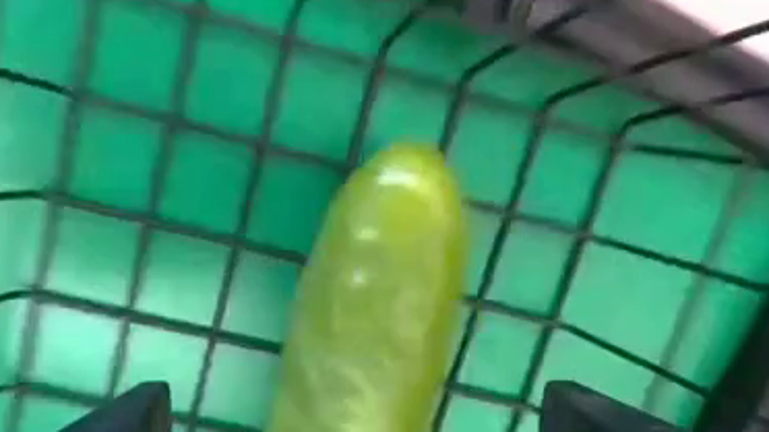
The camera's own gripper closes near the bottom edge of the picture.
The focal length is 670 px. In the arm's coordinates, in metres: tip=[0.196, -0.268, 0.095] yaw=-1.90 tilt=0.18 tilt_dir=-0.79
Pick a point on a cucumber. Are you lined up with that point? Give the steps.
Cucumber: pixel (354, 412)
Going straight down, the gripper lands at: (332, 333)
Gap right in the image ~ 0.006 m
Gap up in the image ~ -0.020 m
Image right, in the arm's axes = (cos(yaw), sin(yaw)) = (cos(-1.90), sin(-1.90)) = (-0.323, -0.946)
Image up, in the arm's axes = (-sin(yaw), cos(yaw)) = (0.946, -0.323)
Move = gap right * image right + gap up * image up = 0.006 * (-0.323, -0.946) + (-0.020) * (0.946, -0.323) = (-0.021, 0.001) m
New position = tip + move = (0.196, -0.268) + (-0.021, 0.001) = (0.175, -0.267) m
Distance to move = sqrt((-0.021)**2 + 0.001**2) = 0.021 m
Lined up (within 0.02 m)? 0.021 >= 0.02, so no
